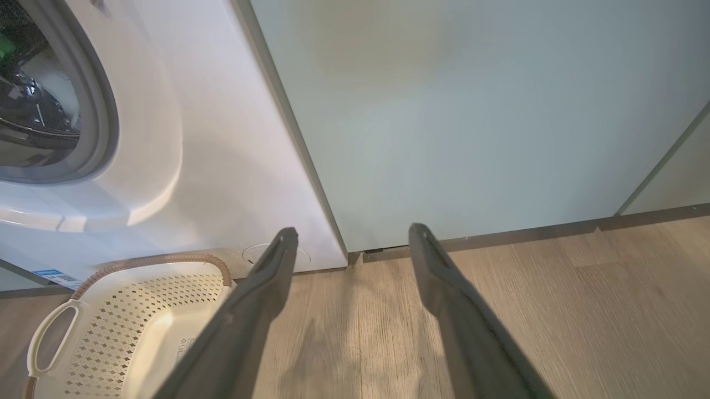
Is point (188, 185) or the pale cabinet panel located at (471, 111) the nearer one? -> It's the pale cabinet panel located at (471, 111).
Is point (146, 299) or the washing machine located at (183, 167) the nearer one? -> It's the washing machine located at (183, 167).
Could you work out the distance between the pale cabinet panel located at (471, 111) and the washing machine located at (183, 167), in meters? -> 0.296 meters
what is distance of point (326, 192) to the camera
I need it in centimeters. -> The camera is 32.3 centimeters from point (326, 192).
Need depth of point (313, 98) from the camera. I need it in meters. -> That's 0.229 meters.
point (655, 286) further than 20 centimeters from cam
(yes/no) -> yes
